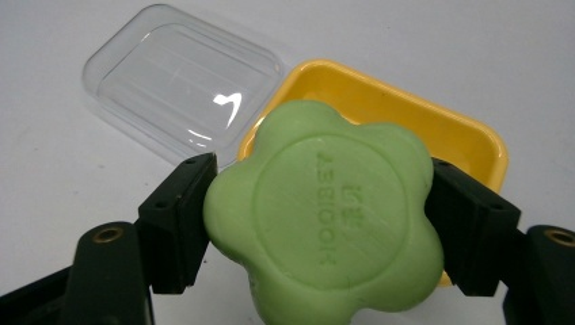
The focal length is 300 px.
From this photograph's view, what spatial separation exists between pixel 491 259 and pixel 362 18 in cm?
22.6

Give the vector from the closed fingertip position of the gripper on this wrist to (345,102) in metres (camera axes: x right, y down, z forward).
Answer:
(0.029, -0.046, 0.080)

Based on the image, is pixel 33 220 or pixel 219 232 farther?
pixel 33 220

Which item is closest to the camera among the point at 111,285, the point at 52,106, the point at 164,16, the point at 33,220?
the point at 111,285

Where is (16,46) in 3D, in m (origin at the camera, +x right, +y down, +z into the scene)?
(-0.228, -0.098, 0.248)

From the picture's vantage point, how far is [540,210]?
17.7cm

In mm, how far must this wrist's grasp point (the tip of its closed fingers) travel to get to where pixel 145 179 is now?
133

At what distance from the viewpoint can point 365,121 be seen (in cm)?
19.4

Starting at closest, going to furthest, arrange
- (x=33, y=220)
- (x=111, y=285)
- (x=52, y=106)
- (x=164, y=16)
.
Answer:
(x=111, y=285)
(x=33, y=220)
(x=52, y=106)
(x=164, y=16)

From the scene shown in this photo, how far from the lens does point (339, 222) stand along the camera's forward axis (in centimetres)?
6.6

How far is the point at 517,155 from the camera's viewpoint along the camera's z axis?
19.1cm

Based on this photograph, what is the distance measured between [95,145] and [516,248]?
23.8cm

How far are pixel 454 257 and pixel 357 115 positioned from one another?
0.131m

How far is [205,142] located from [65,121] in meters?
0.110

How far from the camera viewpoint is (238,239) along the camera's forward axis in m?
0.068

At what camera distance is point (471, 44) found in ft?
0.748

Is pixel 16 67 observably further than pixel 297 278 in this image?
Yes

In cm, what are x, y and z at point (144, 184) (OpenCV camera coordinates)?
(-9.4, 1.5, 19.5)

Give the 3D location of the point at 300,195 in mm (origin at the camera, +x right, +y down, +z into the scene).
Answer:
(3, 8, 67)

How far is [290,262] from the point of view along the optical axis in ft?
0.216

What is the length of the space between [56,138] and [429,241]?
0.815ft

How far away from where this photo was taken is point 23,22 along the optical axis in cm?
25.8

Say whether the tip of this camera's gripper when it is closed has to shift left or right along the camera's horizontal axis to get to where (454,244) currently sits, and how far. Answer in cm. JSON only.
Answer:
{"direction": "right", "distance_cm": 3.4}

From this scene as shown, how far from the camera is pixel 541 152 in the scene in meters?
0.191

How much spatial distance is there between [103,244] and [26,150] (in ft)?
0.687

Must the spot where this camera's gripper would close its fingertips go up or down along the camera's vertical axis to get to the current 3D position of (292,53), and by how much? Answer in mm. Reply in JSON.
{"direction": "up", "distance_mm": 92}

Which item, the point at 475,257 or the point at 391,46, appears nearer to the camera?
the point at 475,257
